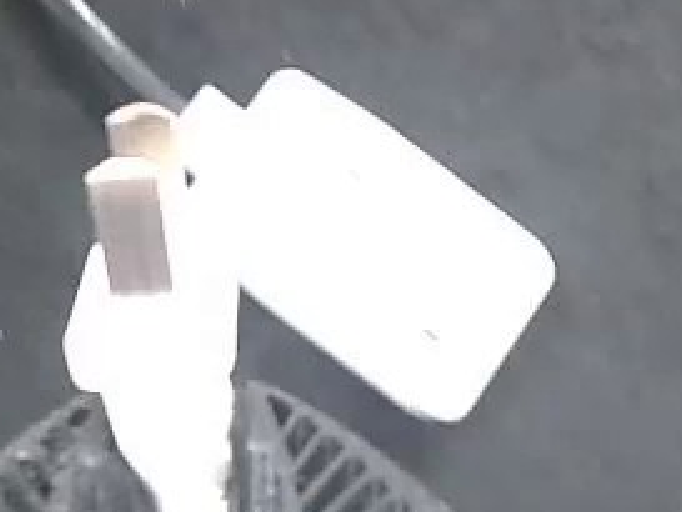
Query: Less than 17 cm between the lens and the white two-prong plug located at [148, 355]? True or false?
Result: true
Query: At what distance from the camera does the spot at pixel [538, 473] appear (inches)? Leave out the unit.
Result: 7.1
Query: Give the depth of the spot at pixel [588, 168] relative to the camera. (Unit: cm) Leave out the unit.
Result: 18.8
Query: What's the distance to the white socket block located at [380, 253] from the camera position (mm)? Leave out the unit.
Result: 163
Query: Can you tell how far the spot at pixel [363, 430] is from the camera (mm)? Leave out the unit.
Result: 176
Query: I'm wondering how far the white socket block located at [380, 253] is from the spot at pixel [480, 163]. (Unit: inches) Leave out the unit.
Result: 1.2
